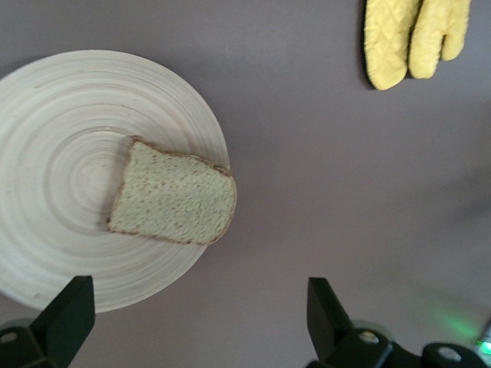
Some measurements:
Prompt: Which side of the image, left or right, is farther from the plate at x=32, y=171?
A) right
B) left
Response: A)

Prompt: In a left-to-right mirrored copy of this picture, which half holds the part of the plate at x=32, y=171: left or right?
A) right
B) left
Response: A)

